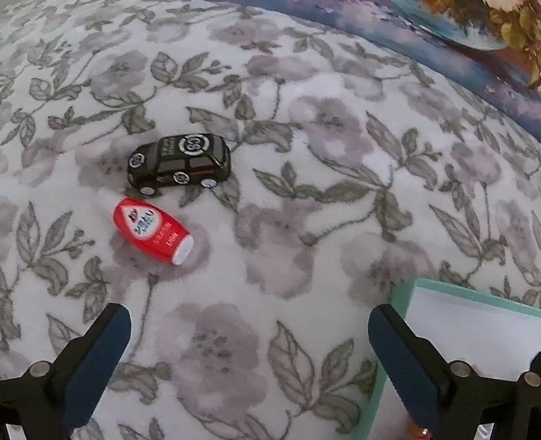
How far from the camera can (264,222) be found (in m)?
0.195

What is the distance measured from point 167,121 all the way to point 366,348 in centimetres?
22.1

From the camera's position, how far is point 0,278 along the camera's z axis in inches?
6.08

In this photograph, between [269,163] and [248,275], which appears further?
[269,163]

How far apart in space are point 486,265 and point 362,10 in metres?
0.289

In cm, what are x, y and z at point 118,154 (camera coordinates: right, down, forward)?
(-11.5, -5.0, 20.1)

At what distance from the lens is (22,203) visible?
178mm

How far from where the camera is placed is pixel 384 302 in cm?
18.4

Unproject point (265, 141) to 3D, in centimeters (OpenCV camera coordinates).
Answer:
(-0.3, -5.9, 21.7)

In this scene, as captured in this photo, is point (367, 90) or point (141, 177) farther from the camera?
point (367, 90)

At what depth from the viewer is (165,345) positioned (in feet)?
0.524

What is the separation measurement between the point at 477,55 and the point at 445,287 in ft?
0.925

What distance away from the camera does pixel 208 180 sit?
194 millimetres

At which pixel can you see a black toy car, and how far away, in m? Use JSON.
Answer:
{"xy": [179, 165], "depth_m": 0.181}

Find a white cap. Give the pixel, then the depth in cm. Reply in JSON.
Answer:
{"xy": [183, 251], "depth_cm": 17.2}

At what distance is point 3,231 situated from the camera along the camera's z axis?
16.8 centimetres

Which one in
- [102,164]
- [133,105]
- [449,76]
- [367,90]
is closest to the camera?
[102,164]

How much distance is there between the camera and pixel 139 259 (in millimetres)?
177

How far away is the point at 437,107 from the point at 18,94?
458 millimetres
